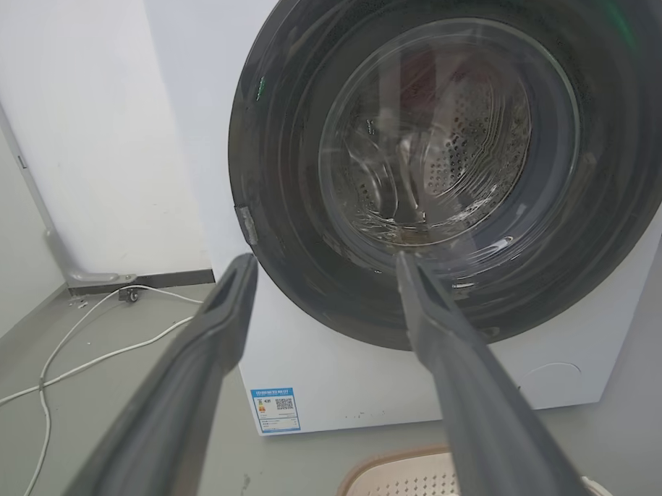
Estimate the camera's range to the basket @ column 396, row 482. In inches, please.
Approximately 18.8 inches.
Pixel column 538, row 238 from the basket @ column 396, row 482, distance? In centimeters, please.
I'd say 37.9 centimeters.
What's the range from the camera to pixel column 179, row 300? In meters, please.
Close to 1.182 meters.
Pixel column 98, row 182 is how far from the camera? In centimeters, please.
Roughly 105.4 centimeters.
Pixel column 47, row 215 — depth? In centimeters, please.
Around 109.6 centimeters.
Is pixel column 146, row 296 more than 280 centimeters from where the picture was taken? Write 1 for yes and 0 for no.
0
